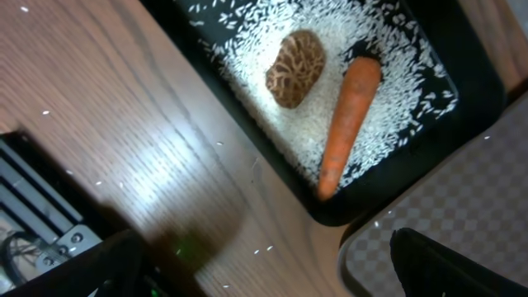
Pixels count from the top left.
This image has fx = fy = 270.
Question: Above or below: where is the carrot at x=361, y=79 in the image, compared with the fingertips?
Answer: The carrot at x=361, y=79 appears above the fingertips in the image.

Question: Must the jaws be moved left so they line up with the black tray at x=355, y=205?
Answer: Nope

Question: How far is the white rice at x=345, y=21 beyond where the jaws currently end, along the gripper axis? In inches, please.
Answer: Approx. 7.5 inches.

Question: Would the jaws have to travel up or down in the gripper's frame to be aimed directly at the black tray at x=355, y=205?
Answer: Move the gripper down.

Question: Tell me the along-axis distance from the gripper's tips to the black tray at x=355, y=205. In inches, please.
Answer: About 5.5 inches along the axis.

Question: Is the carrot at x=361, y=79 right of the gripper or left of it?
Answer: I'd say right.

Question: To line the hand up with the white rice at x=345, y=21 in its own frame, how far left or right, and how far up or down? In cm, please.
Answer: Move the gripper 7.0 centimetres to the right and 7.0 centimetres up.

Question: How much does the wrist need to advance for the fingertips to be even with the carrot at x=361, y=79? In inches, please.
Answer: About 5.9 inches, forward only.

